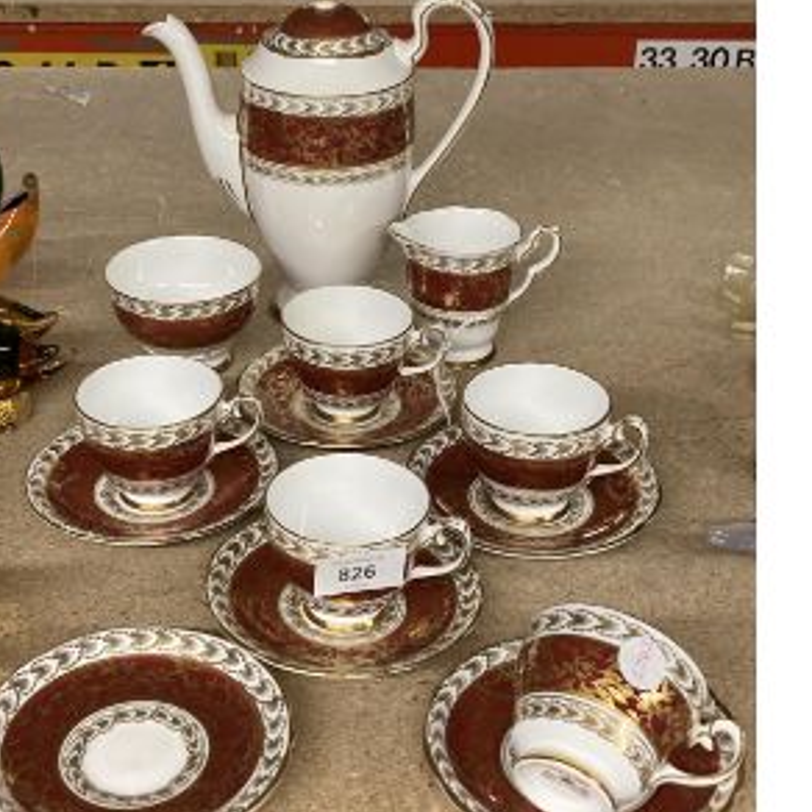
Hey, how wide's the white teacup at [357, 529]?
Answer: 3.8 inches
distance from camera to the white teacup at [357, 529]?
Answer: 45.4 inches
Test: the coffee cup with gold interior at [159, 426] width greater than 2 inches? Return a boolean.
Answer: True
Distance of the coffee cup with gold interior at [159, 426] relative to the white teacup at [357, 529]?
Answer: 4.4 inches
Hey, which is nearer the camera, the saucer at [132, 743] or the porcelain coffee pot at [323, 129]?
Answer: The saucer
